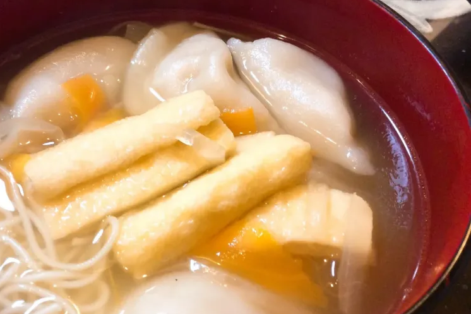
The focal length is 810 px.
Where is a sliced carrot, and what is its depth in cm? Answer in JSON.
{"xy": [261, 261], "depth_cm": 16.0}
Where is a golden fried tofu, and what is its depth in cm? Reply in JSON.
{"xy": [209, 201], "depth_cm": 16.2}
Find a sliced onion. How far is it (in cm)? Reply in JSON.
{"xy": [353, 259], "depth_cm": 16.5}
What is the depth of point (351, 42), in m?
0.20
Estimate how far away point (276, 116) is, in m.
0.19
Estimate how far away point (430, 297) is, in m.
0.13
